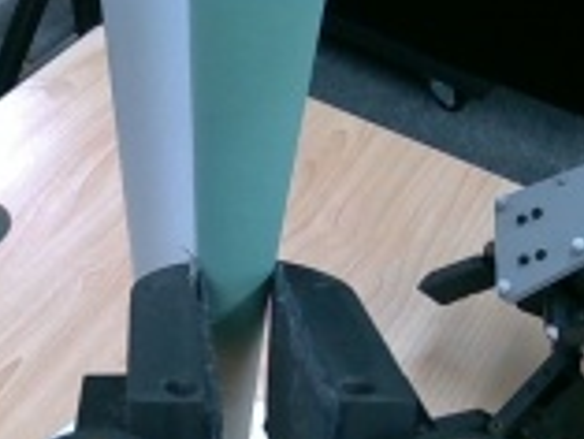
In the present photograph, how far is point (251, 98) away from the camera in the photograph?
80mm

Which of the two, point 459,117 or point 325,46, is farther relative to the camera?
point 325,46

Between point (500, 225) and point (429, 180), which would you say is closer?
point (500, 225)

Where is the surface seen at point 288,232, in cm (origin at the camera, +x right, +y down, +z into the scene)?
(-0.4, 0.9, 55.3)

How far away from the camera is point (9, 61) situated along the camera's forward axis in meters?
1.396

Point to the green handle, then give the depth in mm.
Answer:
[265,46], 76 mm

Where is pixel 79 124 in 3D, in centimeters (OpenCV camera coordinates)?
(-16.3, -7.3, 61.2)

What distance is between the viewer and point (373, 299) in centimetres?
51.7

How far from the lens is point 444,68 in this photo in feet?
5.128

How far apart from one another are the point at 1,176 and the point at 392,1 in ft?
3.566

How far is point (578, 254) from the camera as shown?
1.132ft

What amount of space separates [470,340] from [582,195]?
169 millimetres

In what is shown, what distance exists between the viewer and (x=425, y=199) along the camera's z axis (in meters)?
0.582

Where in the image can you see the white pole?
(143,46)

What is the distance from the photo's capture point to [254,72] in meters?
0.078

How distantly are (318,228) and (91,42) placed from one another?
27.5 cm

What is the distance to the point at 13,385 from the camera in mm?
453

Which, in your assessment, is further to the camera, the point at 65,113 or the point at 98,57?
the point at 98,57

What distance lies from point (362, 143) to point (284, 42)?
0.543 m
